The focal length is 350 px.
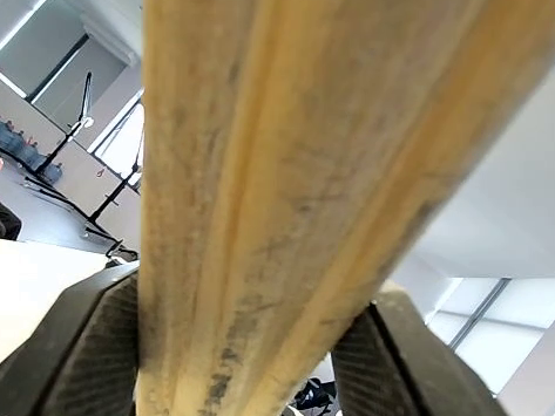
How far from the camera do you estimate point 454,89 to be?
0.147ft

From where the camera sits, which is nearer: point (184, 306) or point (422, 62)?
point (422, 62)

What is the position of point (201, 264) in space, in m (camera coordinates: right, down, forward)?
(-0.013, 0.010, 0.060)

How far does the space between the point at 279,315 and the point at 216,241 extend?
2.0 cm

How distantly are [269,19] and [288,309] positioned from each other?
0.045m

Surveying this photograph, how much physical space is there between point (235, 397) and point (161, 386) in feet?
0.061

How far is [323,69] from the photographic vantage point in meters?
0.043

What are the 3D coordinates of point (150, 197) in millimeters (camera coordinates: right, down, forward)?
(-20, -2, 55)

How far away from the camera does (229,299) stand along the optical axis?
0.063 m

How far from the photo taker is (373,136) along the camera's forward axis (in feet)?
0.154

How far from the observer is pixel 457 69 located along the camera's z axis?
1.72 inches

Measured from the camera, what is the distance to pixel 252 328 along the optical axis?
0.066m

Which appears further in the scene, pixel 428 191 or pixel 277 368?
pixel 277 368

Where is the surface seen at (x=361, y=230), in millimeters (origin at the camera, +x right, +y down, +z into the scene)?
(13, 4, 56)

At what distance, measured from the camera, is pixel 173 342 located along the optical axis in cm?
7.1

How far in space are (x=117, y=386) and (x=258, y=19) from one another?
6.8 cm

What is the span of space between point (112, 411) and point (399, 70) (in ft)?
0.241

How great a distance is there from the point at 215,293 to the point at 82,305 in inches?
1.01

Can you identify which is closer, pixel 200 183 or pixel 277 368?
pixel 200 183

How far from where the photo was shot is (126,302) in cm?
7.2

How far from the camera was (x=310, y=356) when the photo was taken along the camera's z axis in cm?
7.4
